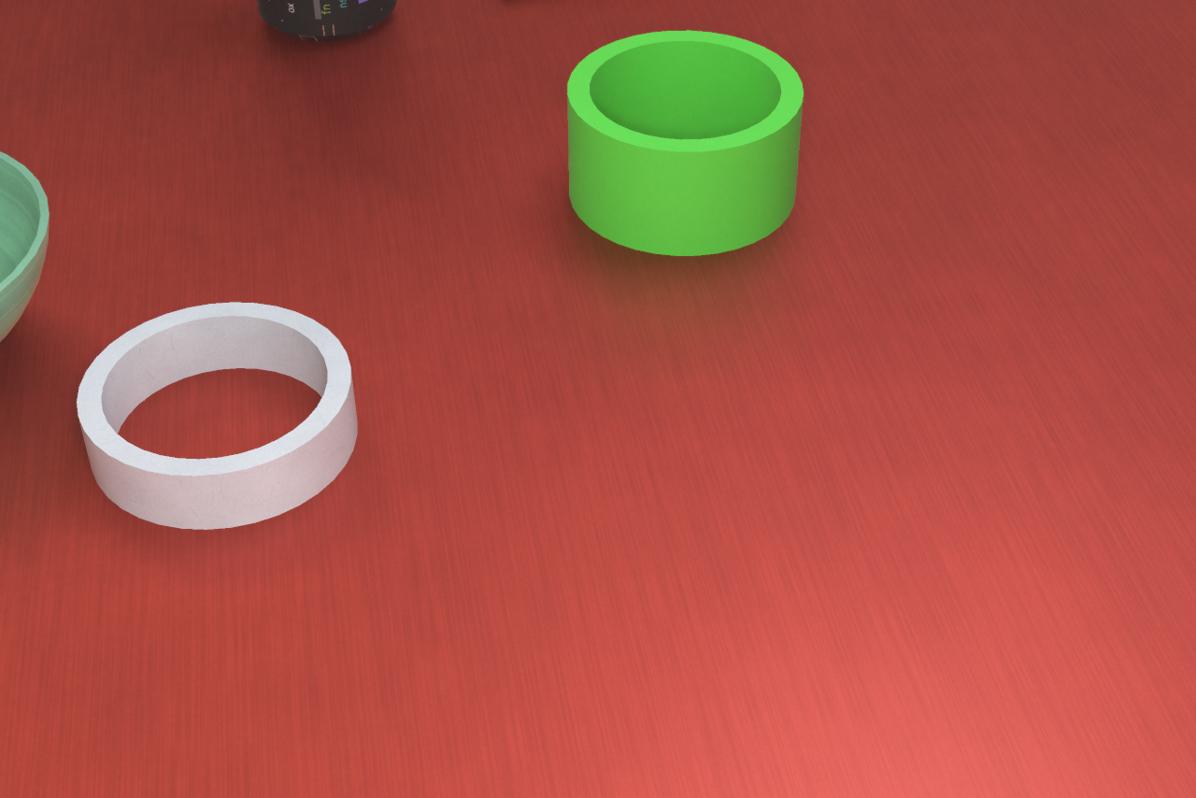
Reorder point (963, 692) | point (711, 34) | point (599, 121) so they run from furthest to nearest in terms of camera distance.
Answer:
point (711, 34) → point (599, 121) → point (963, 692)

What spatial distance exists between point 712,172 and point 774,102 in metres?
0.062

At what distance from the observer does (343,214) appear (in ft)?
2.407

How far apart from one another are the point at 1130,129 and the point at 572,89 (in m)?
0.249

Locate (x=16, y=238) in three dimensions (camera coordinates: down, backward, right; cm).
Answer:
(-6.0, -67.6, -21.8)

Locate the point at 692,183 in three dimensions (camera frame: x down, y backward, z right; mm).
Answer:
(-82, -688, 36)

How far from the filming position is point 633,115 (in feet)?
2.495

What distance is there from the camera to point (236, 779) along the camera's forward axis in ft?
1.693

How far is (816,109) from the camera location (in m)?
0.794

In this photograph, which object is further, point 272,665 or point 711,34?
point 711,34

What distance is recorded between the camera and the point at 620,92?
0.748 meters

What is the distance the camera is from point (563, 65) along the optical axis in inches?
32.44

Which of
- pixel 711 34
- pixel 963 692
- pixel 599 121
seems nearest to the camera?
pixel 963 692

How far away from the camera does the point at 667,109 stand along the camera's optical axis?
764 mm

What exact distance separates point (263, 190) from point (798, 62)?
0.252 metres

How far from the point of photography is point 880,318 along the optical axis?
2.228ft

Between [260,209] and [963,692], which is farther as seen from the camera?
[260,209]

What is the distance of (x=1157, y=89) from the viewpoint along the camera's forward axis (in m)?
0.805

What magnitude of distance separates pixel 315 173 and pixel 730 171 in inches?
7.18

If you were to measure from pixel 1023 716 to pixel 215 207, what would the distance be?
1.274ft

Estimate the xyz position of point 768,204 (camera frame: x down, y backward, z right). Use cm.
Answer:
(-7.7, -71.0, 6.7)

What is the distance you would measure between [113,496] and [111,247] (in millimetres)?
151
